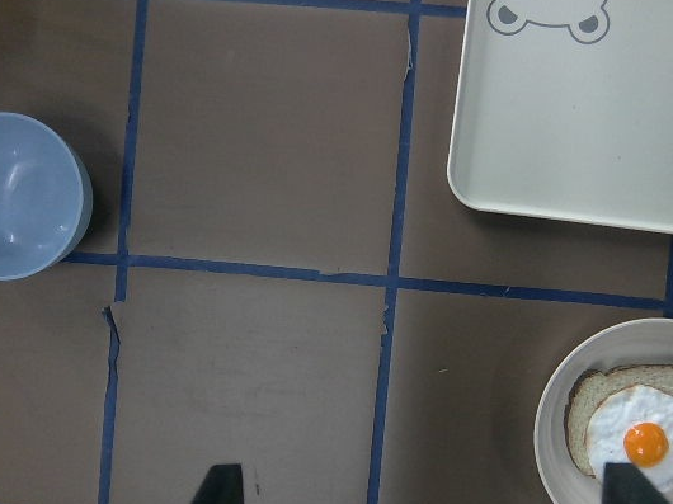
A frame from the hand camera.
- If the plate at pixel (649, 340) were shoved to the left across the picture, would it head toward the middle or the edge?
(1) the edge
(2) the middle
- (2) the middle
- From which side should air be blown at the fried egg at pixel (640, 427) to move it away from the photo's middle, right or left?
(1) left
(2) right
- (1) left
